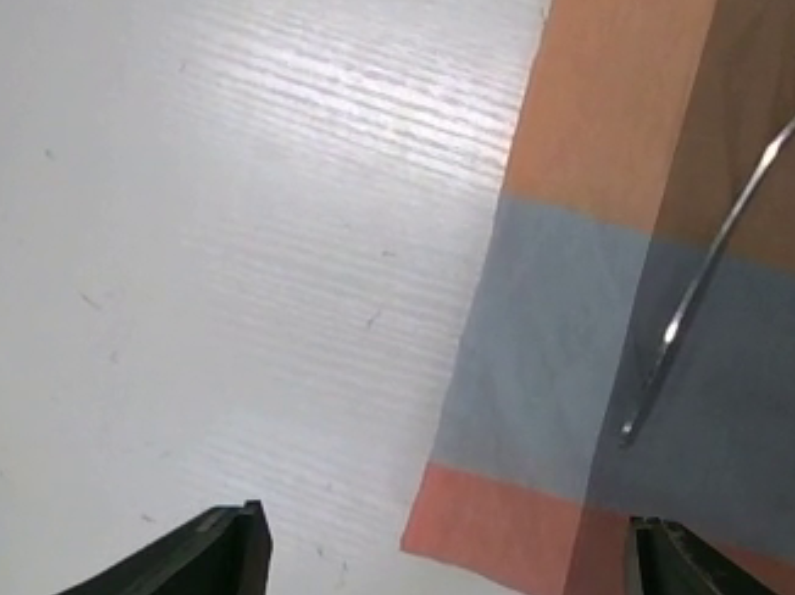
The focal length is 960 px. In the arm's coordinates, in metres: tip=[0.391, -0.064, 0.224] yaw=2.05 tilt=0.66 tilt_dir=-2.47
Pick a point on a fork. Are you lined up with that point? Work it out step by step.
Fork: at (747, 198)
Going straight down, the gripper lands at: (548, 344)
Gap right in the image: about 0.065 m
Gap up in the image: about 0.052 m
Image right, in the arm's axes = (cos(yaw), sin(yaw)) = (cos(2.05), sin(2.05)) = (-0.461, 0.887)
Image up, in the arm's axes = (-sin(yaw), cos(yaw)) = (-0.887, -0.461)
Move = gap right * image right + gap up * image up = 0.065 * (-0.461, 0.887) + 0.052 * (-0.887, -0.461) = (-0.076, 0.034) m
Target = tip + move = (0.391, -0.064) + (-0.076, 0.034) = (0.315, -0.030) m
Distance to move = sqrt((-0.076)^2 + 0.034^2) = 0.083 m
Lined up (within 0.02 m)? 0.083 >= 0.02, so no
